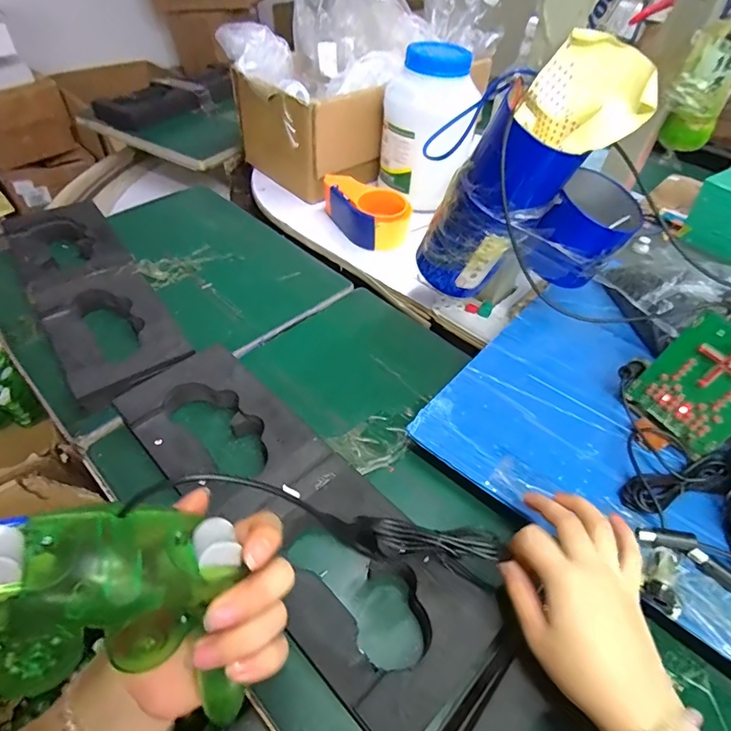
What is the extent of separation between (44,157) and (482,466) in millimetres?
2238

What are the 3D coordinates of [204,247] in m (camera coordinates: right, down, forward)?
(-0.243, -0.177, 0.693)

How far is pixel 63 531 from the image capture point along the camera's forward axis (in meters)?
0.187

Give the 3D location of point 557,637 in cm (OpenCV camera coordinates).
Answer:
(11.9, 16.9, 27.4)

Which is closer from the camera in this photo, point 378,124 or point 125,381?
point 125,381

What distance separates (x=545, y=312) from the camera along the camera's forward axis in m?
0.570

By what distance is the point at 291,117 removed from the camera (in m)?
0.706

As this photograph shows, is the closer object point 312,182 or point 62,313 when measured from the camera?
point 62,313

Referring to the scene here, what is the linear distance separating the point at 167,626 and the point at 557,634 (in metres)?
0.228

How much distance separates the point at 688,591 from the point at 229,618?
0.338 metres

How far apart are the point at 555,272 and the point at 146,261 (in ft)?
1.752

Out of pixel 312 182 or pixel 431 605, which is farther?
pixel 312 182

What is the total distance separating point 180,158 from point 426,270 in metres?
0.644

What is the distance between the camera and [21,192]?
1.900 m

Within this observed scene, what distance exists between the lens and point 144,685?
0.773 ft

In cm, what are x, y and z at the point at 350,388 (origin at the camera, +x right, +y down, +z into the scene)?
(-1.8, 2.7, 51.9)

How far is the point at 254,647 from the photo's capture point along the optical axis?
0.689 ft

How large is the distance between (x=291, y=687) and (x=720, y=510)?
0.387 meters

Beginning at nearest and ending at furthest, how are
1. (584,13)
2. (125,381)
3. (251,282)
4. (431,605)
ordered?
(431,605) → (584,13) → (125,381) → (251,282)

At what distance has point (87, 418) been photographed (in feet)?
1.555

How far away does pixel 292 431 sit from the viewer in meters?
0.439

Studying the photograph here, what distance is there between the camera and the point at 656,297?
528mm

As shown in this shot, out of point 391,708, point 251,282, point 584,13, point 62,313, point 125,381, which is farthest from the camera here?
point 251,282
